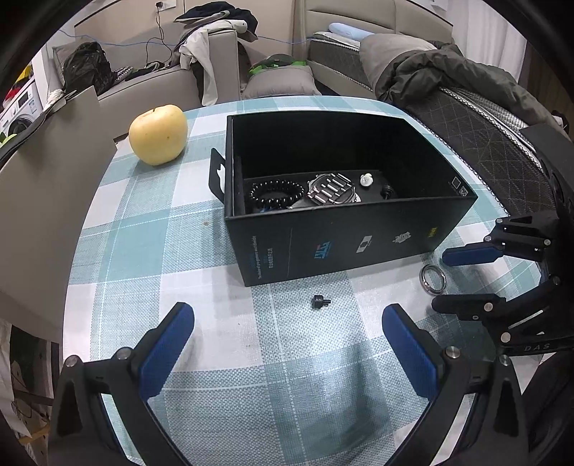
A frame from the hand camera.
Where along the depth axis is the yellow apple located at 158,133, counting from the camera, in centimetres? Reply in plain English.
The depth of the yellow apple located at 158,133 is 18.8 centimetres.
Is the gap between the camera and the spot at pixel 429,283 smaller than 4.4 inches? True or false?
False.
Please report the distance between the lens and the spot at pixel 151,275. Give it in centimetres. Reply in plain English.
The depth of the spot at pixel 151,275 is 15.2 centimetres.
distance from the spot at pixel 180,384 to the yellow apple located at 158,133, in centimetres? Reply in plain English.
The spot at pixel 180,384 and the yellow apple located at 158,133 are 23.5 centimetres apart.
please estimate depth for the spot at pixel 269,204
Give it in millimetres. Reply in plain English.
The spot at pixel 269,204 appears at a camera distance of 169 millimetres.
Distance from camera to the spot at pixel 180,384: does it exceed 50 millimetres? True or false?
True.
